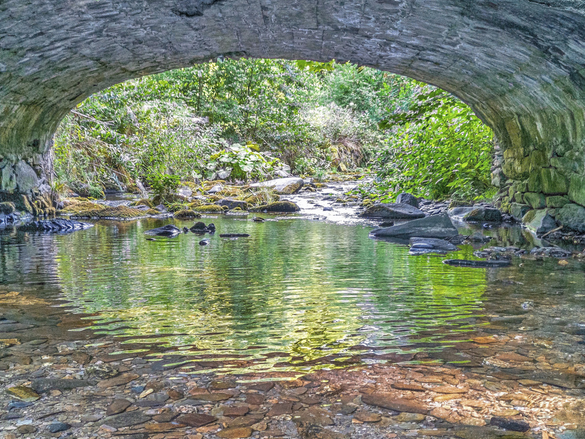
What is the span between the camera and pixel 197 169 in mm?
14413

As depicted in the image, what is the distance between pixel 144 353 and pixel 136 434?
2.78 feet

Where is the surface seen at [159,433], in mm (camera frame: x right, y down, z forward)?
(-419, 672, 1929)

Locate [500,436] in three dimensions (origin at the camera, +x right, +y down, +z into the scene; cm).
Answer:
(63, 66, 193)

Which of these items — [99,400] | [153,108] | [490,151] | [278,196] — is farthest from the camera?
[278,196]

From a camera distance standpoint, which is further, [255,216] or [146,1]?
[255,216]

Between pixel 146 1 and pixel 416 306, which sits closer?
pixel 416 306

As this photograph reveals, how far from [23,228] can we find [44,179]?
1.77 m

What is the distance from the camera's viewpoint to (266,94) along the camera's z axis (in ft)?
65.8

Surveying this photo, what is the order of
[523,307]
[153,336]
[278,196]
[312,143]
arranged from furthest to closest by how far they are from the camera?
[312,143] > [278,196] > [523,307] > [153,336]

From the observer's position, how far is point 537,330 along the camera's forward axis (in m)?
3.26

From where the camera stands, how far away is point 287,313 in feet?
11.9

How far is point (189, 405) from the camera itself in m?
2.15

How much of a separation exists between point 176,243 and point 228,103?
1255 cm

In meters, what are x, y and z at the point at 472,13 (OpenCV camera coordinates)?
(1.57, -1.80, 5.71)

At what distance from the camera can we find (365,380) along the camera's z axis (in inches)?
96.1

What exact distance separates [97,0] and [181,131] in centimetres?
738

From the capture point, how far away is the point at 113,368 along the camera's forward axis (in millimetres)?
2534

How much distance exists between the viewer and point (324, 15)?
6219 mm

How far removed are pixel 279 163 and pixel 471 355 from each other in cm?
1716

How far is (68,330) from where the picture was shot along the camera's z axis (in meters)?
3.14

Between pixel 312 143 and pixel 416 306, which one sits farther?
pixel 312 143

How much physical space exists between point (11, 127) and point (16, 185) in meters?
1.08
